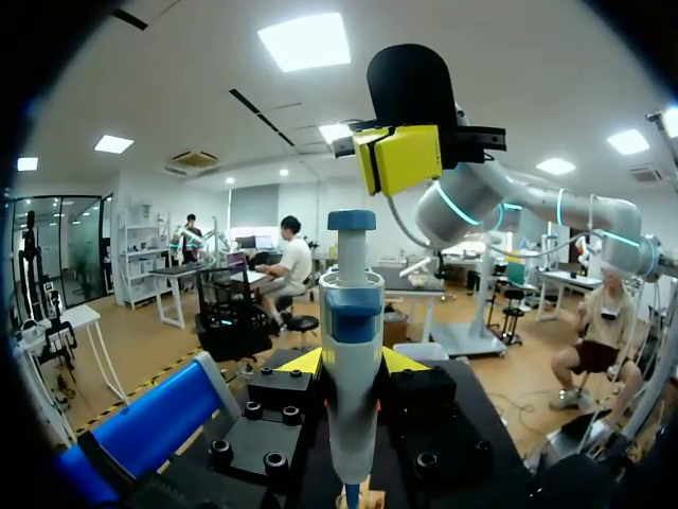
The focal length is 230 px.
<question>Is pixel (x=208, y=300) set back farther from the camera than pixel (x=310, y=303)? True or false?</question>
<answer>False.</answer>
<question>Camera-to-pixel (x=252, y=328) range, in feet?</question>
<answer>~5 ft.</answer>
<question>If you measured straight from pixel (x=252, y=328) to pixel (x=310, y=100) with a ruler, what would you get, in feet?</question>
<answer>~8 ft.</answer>
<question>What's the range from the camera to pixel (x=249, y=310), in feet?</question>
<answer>~5 ft.</answer>
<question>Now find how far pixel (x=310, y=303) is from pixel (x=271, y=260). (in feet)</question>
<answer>~4 ft.</answer>
